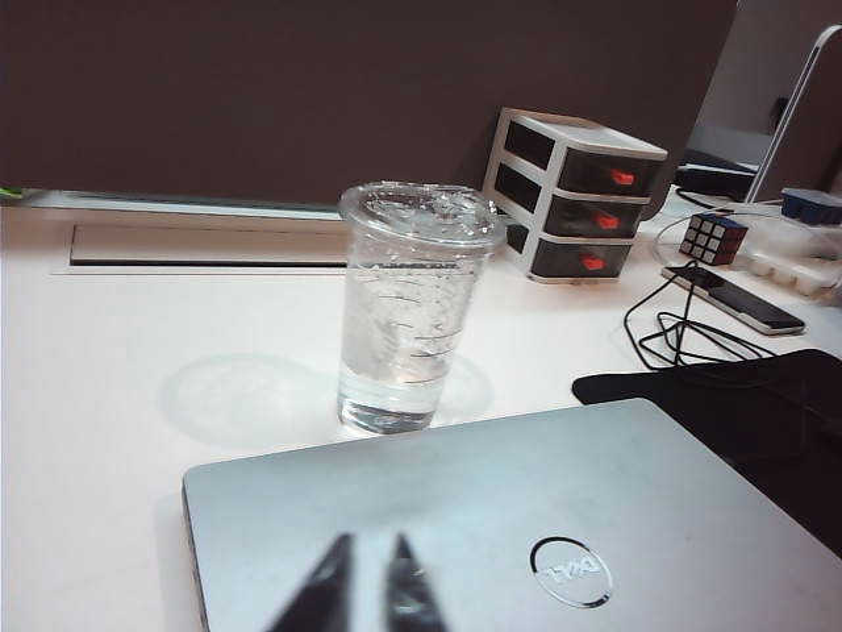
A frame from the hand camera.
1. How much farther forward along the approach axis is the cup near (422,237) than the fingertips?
8.8 inches
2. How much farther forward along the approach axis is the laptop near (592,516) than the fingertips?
6.7 inches
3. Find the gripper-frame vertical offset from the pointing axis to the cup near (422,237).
Down by 1.3 inches
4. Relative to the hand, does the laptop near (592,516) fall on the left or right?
Right
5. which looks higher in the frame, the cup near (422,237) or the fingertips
The cup near (422,237)
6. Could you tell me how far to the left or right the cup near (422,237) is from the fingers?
Right by 0.1 inches
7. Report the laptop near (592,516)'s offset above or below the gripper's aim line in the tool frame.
Down by 6.8 inches
